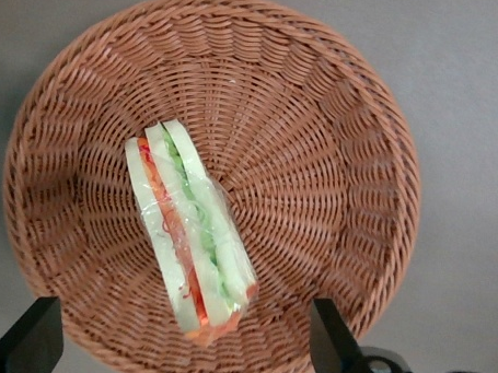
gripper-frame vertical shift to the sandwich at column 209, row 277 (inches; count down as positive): 0.9
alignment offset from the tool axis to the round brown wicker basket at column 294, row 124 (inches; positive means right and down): [2.7, -2.3]
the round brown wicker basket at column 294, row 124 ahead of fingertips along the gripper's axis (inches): 6.8
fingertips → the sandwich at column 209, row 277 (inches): 3.2
